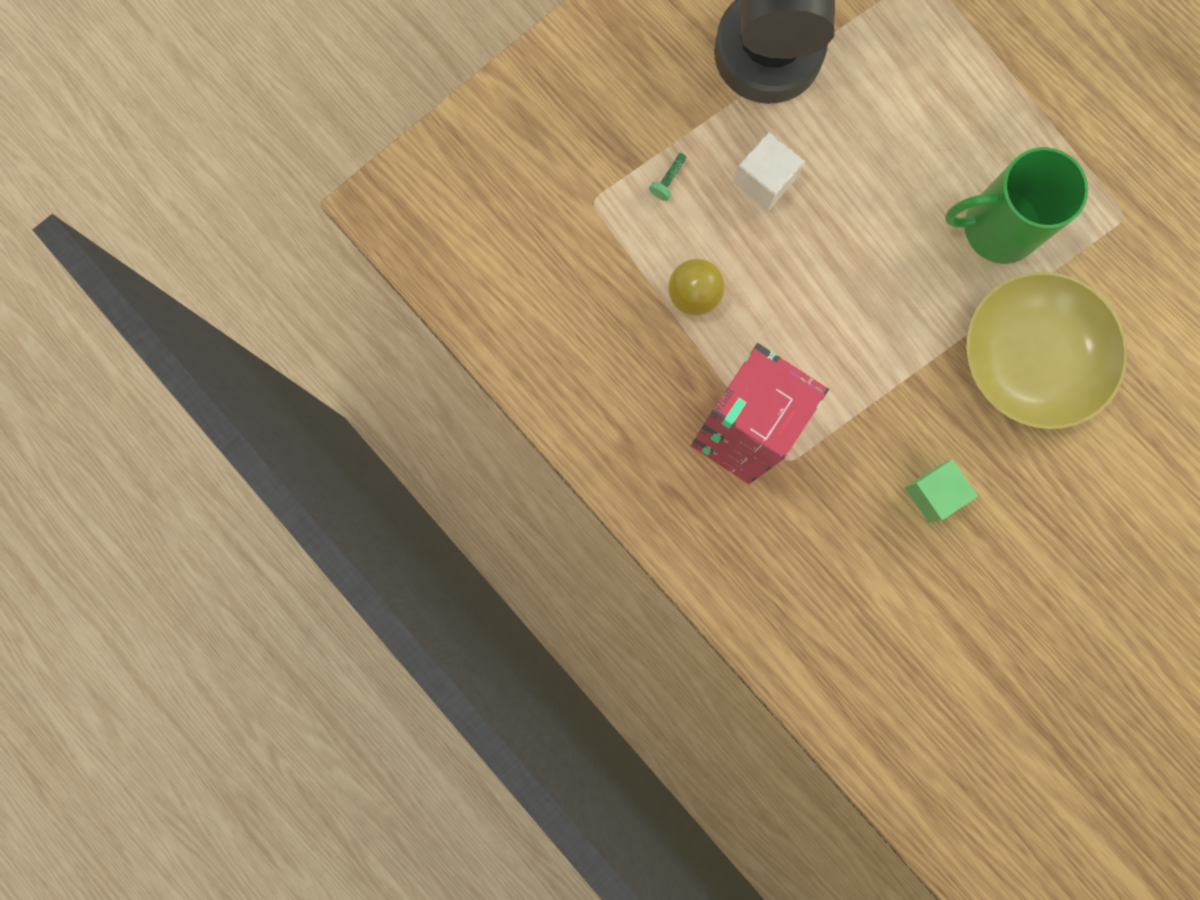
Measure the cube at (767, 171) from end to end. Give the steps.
Real span ≈ 6.0 cm
Endpoints: (748, 195), (787, 147)
Span in pixels = √((787 - 748)² + (195 - 147)²) = 62 px
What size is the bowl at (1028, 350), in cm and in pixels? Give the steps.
Real span ≈ 15.6 cm
Endpoints: (967, 350), (1126, 350)
Span in pixels = 1126 - 967 = 159 px
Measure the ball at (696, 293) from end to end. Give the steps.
Real span ≈ 5.4 cm
Endpoints: (696, 259), (696, 315)
Span in pixels = 315 - 259 = 56 px
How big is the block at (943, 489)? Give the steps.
Real span ≈ 5.1 cm
Endpoints: (918, 507), (963, 477)
Span in pixels = √((963 - 918)² + (507 - 477)²) = 54 px
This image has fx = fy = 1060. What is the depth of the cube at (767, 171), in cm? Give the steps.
Depth = focal length · real span / span in pixels = 1060 · 6.0 / 62 = 102.6 cm
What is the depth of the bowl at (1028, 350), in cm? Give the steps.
Depth = focal length · real span / span in pixels = 1060 · 15.6 / 159 = 104.0 cm
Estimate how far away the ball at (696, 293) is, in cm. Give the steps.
Depth = focal length · real span / span in pixels = 1060 · 5.4 / 56 = 102.2 cm
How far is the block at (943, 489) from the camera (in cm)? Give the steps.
Depth = focal length · real span / span in pixels = 1060 · 5.1 / 54 = 100.1 cm
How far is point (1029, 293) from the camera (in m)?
1.08
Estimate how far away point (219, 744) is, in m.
1.72
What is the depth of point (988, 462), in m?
1.07
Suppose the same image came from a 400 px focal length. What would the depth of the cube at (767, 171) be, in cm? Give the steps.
Depth = focal length · real span / span in pixels = 400 · 6.0 / 62 = 38.7 cm
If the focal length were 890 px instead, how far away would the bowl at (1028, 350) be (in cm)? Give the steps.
Depth = focal length · real span / span in pixels = 890 · 15.6 / 159 = 87.3 cm
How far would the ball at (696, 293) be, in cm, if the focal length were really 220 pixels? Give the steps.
Depth = focal length · real span / span in pixels = 220 · 5.4 / 56 = 21.2 cm
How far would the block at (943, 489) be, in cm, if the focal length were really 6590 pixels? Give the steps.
Depth = focal length · real span / span in pixels = 6590 · 5.1 / 54 = 622.4 cm
